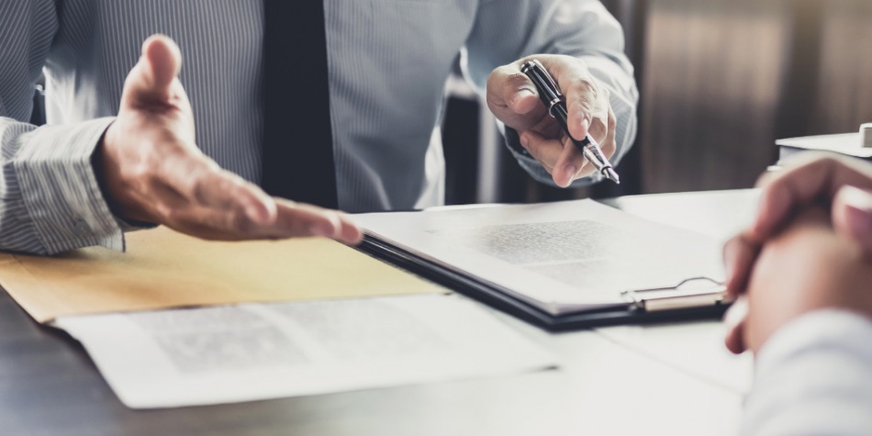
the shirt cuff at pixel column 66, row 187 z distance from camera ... 113.6 cm.
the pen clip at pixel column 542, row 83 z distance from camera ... 138.5 cm.
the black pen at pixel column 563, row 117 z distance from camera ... 134.4 cm.
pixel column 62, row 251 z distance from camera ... 115.4 cm.
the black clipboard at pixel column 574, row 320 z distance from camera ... 101.7 cm.
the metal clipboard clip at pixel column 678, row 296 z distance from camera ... 105.0 cm.
